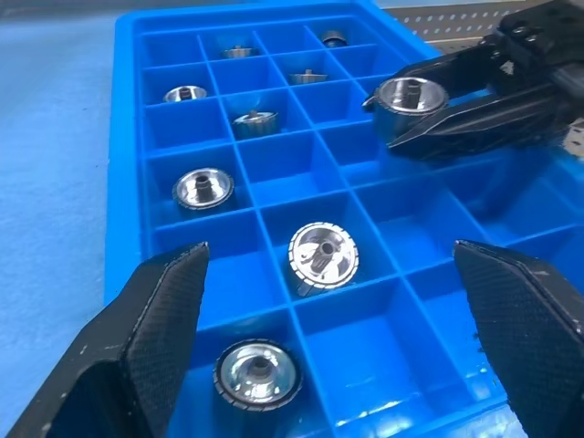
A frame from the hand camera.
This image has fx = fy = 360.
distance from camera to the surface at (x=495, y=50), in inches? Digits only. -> 8.1
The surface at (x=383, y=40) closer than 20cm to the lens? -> no
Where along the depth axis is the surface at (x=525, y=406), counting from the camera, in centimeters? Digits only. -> 7.3
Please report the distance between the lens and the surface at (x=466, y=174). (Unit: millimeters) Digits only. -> 216
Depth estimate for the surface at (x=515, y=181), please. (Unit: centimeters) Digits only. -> 21.5
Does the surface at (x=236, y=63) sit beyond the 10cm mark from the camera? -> yes
